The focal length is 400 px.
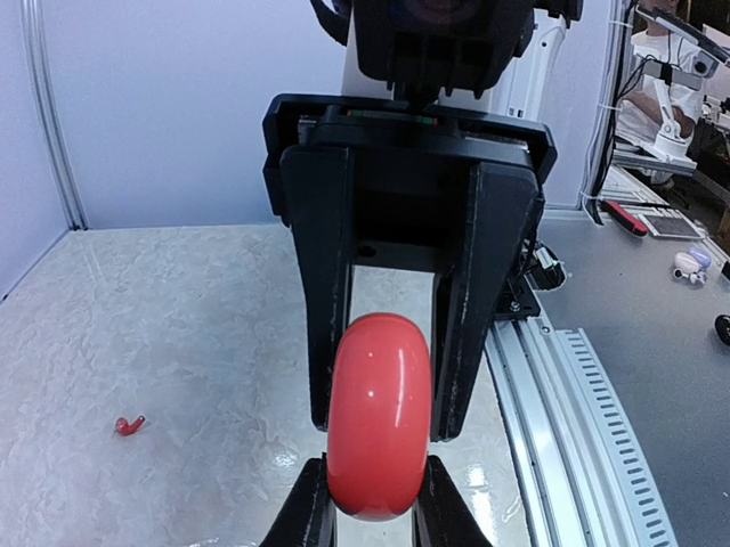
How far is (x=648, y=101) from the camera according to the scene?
3.180ft

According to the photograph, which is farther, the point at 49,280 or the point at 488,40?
the point at 49,280

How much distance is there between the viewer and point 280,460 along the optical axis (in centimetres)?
30.4

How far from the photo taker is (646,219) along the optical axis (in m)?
0.651

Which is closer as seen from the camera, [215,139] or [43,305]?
[43,305]

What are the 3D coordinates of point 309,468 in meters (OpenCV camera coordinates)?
(-0.013, 0.045, 0.085)

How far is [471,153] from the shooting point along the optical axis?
11.2 cm

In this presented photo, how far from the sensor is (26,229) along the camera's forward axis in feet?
1.811

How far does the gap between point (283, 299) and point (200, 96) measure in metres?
0.386

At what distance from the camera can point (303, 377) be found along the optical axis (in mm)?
380

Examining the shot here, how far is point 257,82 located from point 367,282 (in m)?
0.370

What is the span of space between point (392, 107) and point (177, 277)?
480 millimetres

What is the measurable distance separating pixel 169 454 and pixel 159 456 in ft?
0.033

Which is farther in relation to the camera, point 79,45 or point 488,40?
point 79,45

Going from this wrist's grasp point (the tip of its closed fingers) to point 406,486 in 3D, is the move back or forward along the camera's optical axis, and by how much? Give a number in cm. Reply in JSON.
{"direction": "back", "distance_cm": 2.6}

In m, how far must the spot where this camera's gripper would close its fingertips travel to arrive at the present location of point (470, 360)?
0.040

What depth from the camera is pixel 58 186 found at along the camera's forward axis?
2.078ft

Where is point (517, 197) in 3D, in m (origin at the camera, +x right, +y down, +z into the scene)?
(0.043, -0.022, 0.108)

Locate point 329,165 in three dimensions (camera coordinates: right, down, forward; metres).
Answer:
(-0.011, -0.031, 0.112)

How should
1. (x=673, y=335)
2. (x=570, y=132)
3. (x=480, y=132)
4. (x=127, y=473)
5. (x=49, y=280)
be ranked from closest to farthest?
(x=480, y=132) < (x=127, y=473) < (x=673, y=335) < (x=49, y=280) < (x=570, y=132)

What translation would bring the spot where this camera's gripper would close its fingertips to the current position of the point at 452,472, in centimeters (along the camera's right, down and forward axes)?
(6.9, 11.0, 20.2)

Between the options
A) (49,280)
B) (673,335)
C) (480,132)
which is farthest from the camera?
(49,280)

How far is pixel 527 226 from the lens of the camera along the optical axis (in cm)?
10.9

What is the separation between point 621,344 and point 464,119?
40.9 cm

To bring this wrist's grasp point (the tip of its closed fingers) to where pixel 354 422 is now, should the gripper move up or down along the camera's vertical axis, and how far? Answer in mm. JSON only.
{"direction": "up", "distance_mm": 24}

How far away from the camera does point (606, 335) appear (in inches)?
16.46

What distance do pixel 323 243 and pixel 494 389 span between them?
31.4 cm
